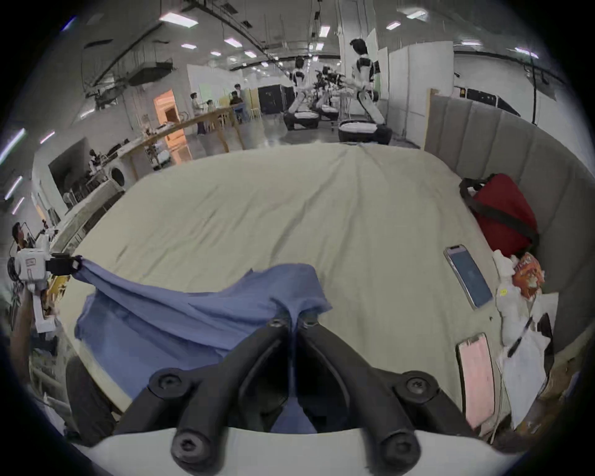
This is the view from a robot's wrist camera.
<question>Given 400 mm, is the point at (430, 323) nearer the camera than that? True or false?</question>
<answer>true</answer>
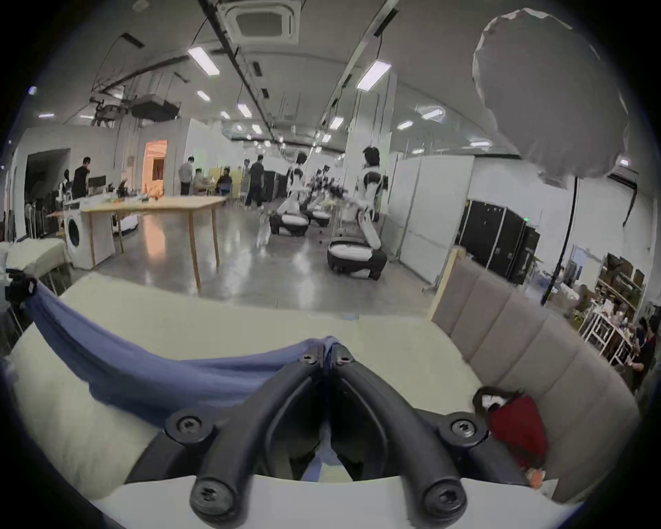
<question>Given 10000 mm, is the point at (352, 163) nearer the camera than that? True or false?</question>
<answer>true</answer>
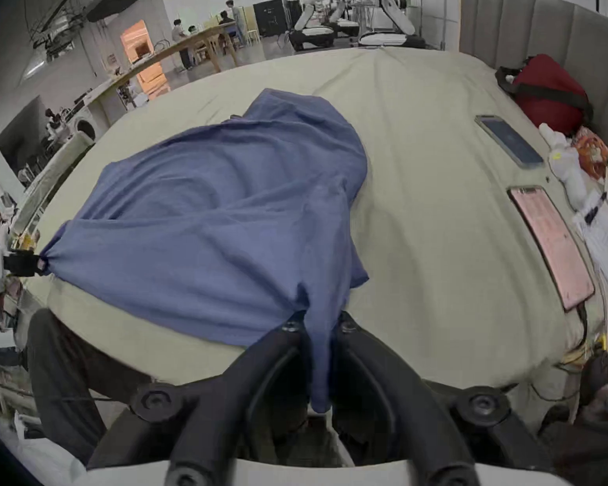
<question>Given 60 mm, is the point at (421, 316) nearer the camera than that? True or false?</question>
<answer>false</answer>
